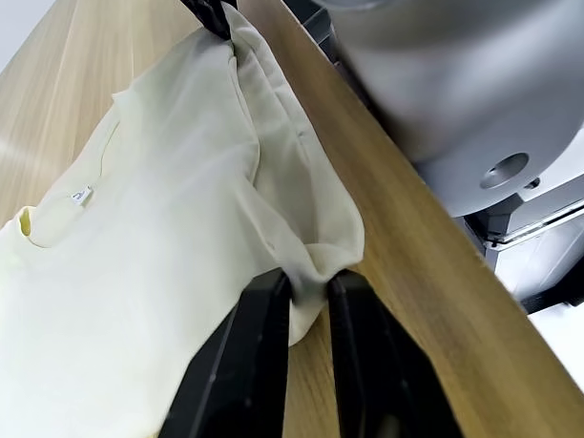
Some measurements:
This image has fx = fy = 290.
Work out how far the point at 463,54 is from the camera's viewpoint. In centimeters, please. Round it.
10 cm
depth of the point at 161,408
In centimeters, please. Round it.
12 cm
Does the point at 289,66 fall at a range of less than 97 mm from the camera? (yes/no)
no
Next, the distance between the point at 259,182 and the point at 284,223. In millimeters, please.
31 mm
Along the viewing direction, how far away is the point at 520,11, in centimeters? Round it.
9 cm
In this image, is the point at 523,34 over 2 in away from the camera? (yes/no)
yes
